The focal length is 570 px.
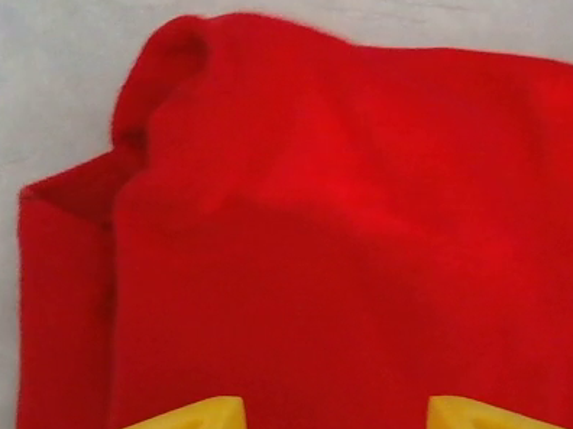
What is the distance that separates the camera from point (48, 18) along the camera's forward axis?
0.505ft

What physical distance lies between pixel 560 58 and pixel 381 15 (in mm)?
79

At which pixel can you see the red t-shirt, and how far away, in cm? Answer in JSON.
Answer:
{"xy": [456, 240], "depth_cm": 17.3}

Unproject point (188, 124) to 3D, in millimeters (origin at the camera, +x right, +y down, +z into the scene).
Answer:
(-25, -24, 152)

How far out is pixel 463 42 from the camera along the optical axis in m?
0.197

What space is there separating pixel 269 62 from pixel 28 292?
0.087 m

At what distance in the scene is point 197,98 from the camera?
0.504 ft

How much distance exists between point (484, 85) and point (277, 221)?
8.9cm

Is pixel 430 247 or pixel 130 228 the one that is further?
pixel 430 247

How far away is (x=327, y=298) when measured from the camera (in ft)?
0.519

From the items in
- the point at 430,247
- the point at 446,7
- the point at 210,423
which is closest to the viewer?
the point at 210,423

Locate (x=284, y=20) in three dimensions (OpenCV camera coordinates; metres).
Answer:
(0.000, -0.058, 0.170)

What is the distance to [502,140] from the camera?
0.187 m

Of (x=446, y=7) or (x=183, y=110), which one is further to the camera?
(x=446, y=7)

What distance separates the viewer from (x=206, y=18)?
0.166 metres

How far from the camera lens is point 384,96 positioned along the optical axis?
0.575ft

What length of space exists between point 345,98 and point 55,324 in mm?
100

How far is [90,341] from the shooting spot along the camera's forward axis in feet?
0.470
